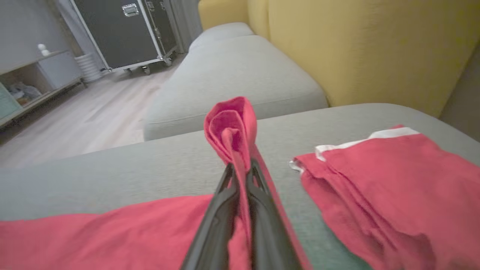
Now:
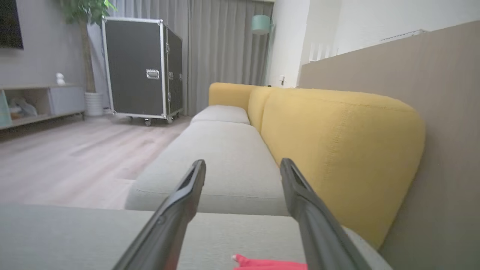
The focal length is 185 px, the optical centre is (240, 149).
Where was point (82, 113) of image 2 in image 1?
[82, 81]
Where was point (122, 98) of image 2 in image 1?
[111, 50]
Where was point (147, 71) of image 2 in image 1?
[124, 8]
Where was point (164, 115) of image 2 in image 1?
[160, 57]
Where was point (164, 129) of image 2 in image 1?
[165, 73]
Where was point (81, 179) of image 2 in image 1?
[105, 139]
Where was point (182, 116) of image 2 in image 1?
[179, 55]
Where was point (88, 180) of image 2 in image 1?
[111, 138]
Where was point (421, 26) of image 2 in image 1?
out of view
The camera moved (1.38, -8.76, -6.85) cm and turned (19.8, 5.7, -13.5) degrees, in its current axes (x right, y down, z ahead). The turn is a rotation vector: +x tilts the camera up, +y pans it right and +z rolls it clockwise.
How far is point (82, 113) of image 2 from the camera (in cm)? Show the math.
Same point in image 1: (82, 81)
Lens distortion: too large to triangulate
Depth ≈ 260.5 cm
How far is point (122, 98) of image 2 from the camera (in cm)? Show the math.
Same point in image 1: (111, 50)
Lens distortion: small
With the camera's turn undone = (111, 50) rotated by (-19.8, -5.7, 13.5) degrees = (121, 91)
Parallax in y = 91 − 98 = -7 px, too small to triangulate
Depth ≈ 241.0 cm
